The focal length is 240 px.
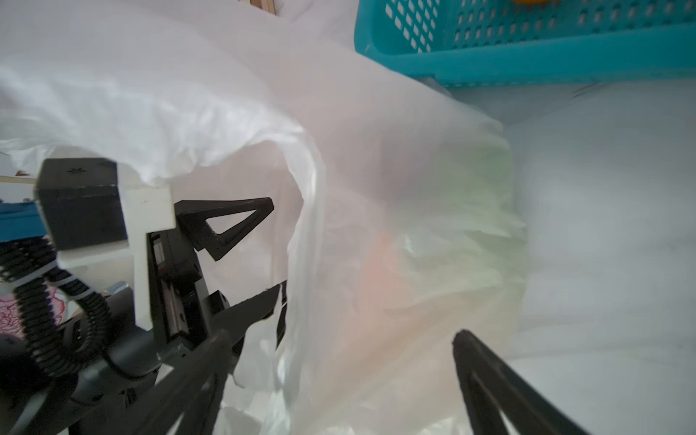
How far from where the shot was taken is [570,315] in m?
0.186

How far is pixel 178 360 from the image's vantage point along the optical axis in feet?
0.465

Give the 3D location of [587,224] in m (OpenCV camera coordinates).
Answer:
(0.187, 0.013, 0.183)

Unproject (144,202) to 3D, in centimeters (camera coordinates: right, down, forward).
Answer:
(-9.1, -0.1, 11.4)

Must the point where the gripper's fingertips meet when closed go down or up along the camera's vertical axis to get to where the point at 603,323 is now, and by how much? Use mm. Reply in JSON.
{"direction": "down", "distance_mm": 30}

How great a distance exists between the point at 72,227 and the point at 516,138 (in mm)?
293

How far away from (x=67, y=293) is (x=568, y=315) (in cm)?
32.7

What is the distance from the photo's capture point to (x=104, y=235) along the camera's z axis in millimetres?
113

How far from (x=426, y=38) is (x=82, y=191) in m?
0.262

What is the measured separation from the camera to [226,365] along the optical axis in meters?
0.092

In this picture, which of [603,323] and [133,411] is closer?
[133,411]

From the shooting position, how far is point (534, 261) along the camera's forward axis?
0.198m

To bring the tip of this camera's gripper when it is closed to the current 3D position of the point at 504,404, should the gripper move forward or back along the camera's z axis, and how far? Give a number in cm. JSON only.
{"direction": "back", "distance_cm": 2.7}

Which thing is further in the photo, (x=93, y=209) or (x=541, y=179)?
(x=541, y=179)

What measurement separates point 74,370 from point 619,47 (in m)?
0.318

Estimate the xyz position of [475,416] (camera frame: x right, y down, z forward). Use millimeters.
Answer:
(45, 65, 80)

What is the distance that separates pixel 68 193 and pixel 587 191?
308 millimetres

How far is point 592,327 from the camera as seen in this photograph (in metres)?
0.179

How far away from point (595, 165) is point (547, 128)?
0.136 ft

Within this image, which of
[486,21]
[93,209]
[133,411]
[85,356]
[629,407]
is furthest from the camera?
[486,21]

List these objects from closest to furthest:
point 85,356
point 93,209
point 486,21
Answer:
point 93,209
point 85,356
point 486,21

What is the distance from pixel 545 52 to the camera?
0.119 meters

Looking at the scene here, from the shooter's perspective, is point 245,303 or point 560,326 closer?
point 245,303

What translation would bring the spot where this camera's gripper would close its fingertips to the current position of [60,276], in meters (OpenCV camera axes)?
(-0.138, -0.017, 0.027)

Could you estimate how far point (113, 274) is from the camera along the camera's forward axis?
0.133 meters

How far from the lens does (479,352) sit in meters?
0.079

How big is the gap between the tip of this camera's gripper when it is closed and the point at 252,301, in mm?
84
